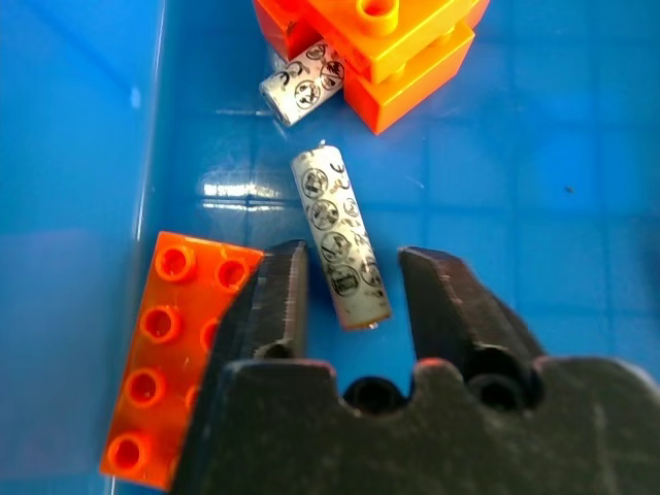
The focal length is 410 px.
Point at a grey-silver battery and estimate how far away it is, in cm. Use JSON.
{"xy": [339, 254], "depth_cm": 10.6}
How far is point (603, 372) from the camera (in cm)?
6.1
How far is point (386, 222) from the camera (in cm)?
12.2
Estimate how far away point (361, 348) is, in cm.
11.7
